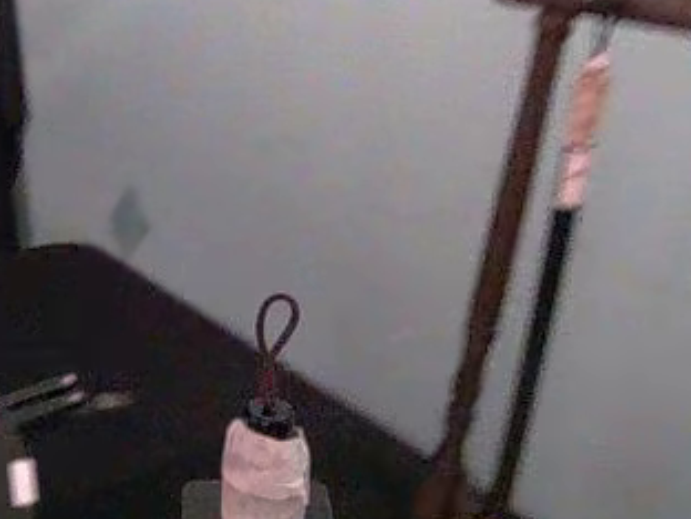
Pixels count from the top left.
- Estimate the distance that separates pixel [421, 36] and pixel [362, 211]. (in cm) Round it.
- My estimate is 13cm.
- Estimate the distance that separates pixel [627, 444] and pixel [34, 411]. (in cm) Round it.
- My estimate is 33cm.
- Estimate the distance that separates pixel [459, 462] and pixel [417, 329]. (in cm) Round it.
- My estimate is 22cm.
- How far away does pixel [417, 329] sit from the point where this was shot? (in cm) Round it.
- Estimated at 60cm.
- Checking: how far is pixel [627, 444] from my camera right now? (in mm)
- Approximately 518mm.
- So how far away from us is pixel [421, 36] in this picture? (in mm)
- Looks like 537mm.
